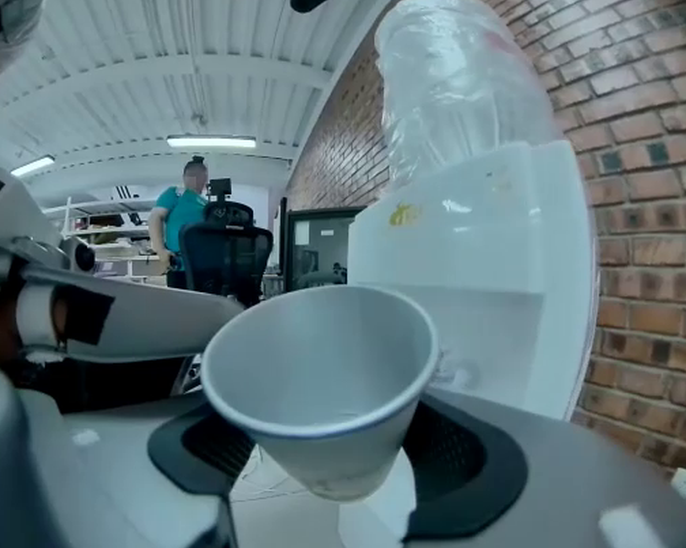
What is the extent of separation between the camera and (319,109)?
5.939 ft

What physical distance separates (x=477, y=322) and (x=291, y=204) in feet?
10.469

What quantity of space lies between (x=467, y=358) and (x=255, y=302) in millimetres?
1182

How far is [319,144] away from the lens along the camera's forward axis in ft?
5.968

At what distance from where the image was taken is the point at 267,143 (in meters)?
2.847

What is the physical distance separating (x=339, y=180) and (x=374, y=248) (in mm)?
1297

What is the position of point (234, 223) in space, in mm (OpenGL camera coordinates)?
(-535, 257, -938)

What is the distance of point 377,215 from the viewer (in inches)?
9.71

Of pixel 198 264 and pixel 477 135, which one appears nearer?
pixel 477 135

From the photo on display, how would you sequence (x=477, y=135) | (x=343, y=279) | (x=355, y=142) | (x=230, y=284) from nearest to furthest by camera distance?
(x=477, y=135) → (x=343, y=279) → (x=230, y=284) → (x=355, y=142)

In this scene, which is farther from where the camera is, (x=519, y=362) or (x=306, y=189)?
(x=306, y=189)

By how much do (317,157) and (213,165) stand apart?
82.49 inches

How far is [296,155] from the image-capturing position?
2.831 metres

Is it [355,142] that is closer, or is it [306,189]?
[355,142]

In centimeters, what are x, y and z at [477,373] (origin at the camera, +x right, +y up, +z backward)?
(9.7, -6.9, -12.4)

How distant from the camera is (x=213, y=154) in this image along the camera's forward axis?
2.663m

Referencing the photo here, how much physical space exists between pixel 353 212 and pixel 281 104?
7.698 ft

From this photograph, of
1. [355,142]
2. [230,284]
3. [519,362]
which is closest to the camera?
[519,362]

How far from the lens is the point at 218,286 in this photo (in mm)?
962

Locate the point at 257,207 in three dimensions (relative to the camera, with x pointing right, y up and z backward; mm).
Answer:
(-1468, 1178, -3349)

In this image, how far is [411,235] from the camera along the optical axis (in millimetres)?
190

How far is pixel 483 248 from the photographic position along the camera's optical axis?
0.125 metres

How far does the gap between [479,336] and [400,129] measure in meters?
0.288
